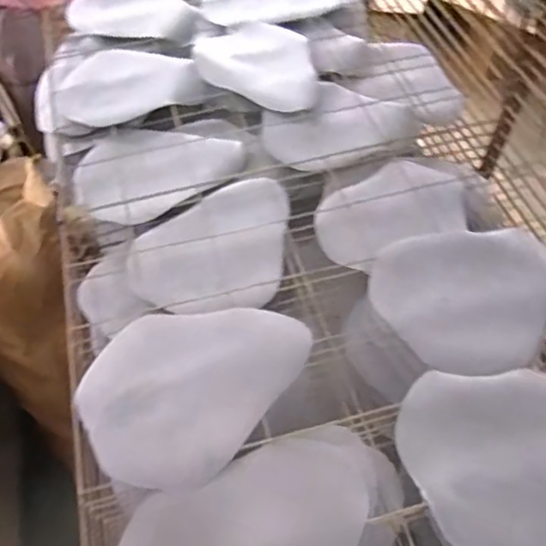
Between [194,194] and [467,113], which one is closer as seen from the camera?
[194,194]

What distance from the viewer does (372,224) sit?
2.545 ft

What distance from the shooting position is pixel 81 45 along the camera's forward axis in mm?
1178

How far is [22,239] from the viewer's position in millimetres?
1199

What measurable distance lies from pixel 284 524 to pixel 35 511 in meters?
1.01

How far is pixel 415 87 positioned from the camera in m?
1.01

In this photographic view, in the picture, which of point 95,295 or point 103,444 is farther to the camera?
point 95,295

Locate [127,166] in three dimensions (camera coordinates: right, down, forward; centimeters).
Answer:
(-22.8, -16.6, 88.9)

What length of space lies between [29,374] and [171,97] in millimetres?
730

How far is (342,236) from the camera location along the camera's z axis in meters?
0.78

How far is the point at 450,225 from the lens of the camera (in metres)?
0.78

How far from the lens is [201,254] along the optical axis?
75.0 cm

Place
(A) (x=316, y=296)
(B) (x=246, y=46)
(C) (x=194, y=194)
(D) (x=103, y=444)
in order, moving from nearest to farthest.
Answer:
(D) (x=103, y=444)
(A) (x=316, y=296)
(C) (x=194, y=194)
(B) (x=246, y=46)

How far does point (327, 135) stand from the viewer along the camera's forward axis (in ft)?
2.98

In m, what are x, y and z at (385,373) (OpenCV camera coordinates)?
(0.138, 0.124, 0.691)

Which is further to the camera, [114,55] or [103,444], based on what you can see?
[114,55]

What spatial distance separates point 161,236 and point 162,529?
383 millimetres

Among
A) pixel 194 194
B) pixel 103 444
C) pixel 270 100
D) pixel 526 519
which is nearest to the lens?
pixel 526 519

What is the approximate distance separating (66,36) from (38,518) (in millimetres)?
1076

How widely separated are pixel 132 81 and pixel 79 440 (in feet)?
2.22

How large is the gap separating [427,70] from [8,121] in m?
1.65

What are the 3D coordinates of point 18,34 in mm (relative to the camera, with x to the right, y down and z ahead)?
(-682, -639, 1525)

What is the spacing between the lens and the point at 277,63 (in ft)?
3.27
